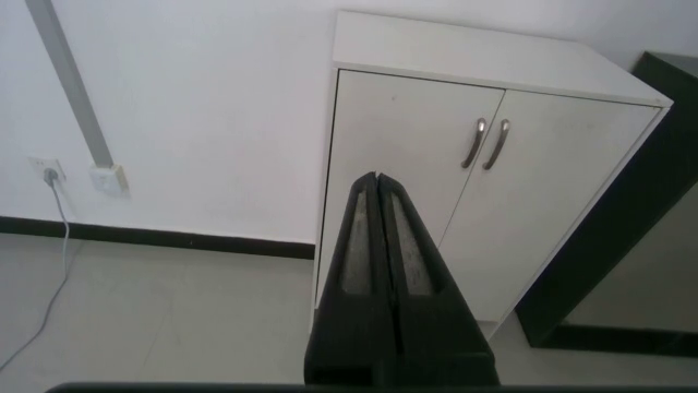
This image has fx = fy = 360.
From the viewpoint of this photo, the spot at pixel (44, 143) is 102.3 cm away.
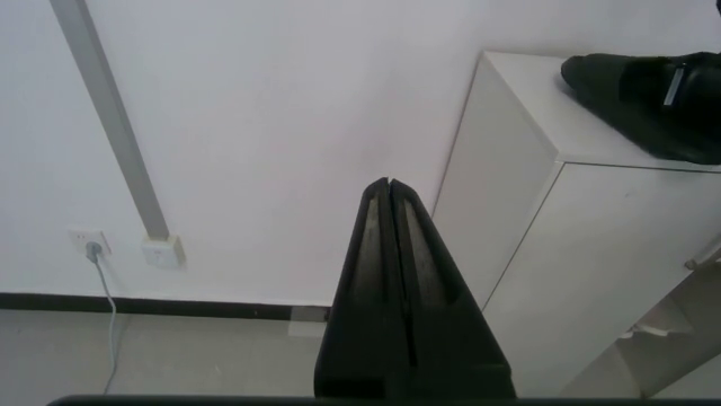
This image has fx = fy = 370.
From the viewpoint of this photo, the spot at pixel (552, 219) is 42.4 cm away.
